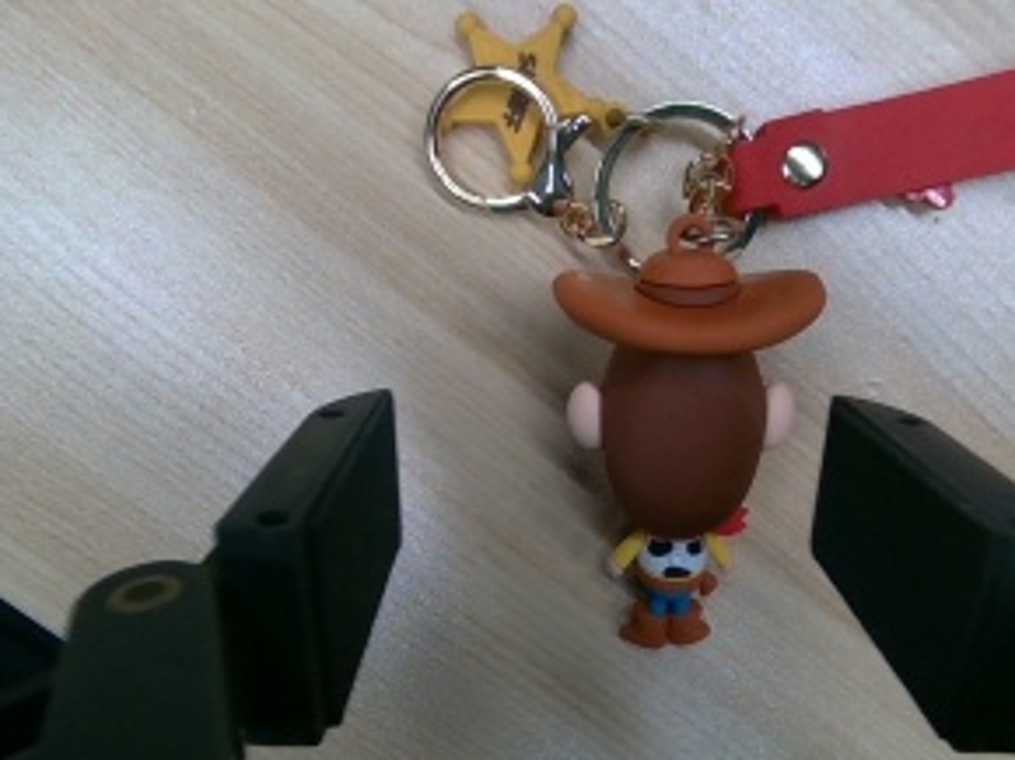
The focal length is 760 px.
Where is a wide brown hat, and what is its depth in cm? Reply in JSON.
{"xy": [691, 309], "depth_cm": 11.2}
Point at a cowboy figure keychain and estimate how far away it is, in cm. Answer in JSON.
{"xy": [684, 415], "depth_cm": 11.6}
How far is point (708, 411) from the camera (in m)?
0.116
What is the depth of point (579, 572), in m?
0.143
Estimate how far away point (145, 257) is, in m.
0.135
